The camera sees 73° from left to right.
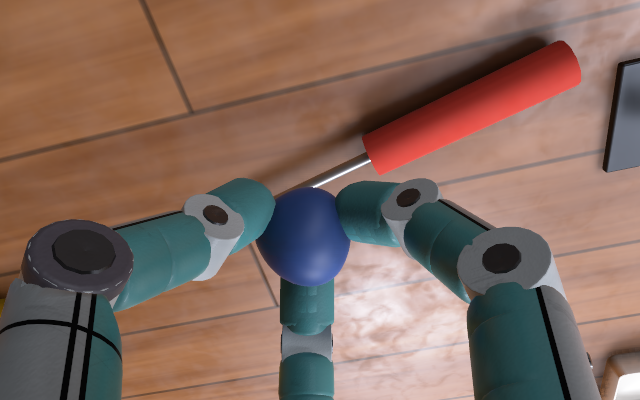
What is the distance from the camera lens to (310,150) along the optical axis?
376 mm

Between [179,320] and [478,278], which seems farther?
[179,320]

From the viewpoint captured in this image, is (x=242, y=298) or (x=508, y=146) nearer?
(x=508, y=146)

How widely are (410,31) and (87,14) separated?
0.235 metres

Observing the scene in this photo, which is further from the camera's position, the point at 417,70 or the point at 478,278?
the point at 417,70

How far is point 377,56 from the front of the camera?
0.331 meters

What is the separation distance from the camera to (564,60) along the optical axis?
0.996 feet

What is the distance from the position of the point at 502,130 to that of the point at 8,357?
37.9 cm

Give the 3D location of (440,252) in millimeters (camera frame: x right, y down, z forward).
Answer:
(22, 10, 80)

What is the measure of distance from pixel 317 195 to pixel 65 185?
366 millimetres

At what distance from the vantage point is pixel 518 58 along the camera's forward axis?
1.096ft

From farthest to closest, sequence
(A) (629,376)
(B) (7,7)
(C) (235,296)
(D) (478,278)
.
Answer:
(A) (629,376) → (C) (235,296) → (B) (7,7) → (D) (478,278)

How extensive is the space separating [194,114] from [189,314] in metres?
0.248

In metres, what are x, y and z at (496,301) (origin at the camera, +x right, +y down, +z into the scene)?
(0.026, 0.015, 0.064)

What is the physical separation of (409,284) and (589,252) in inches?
7.39

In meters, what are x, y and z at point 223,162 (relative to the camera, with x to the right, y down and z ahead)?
(-0.085, -0.033, 0.382)

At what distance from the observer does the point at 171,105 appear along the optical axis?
1.151 feet

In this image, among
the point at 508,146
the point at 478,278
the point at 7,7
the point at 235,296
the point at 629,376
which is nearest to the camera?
the point at 478,278

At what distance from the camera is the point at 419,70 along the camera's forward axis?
338mm

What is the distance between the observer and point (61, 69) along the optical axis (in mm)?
333

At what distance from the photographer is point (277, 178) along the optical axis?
392 mm

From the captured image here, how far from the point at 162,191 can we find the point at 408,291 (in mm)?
278

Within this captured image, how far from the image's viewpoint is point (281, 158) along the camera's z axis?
0.380 metres
